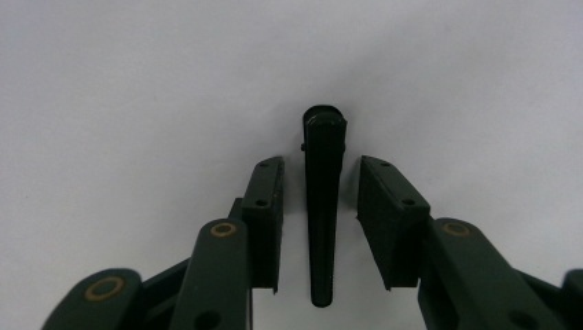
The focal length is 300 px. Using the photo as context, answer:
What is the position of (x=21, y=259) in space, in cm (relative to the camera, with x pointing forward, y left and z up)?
(11.6, 10.6, -3.7)

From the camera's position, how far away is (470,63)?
0.099 m

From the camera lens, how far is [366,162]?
9.2cm

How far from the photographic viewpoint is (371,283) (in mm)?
121

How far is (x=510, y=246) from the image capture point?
117 mm

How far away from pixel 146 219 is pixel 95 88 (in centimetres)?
4.9

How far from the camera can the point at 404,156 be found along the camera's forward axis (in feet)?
0.351

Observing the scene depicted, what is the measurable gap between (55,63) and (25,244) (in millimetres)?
70

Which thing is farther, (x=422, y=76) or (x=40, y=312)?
(x=40, y=312)

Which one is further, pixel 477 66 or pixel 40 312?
pixel 40 312

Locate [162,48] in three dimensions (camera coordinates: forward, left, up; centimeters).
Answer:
(9.7, 4.2, 3.8)

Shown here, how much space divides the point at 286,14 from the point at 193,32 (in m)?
0.031

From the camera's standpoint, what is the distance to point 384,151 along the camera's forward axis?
10.6cm

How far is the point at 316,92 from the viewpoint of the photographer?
0.330ft

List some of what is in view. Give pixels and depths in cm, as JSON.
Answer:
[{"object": "dark tapered peg", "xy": [323, 206], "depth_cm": 9.3}]

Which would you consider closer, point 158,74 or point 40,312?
point 158,74

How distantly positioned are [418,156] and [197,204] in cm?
8.3

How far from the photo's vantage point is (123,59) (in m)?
0.097
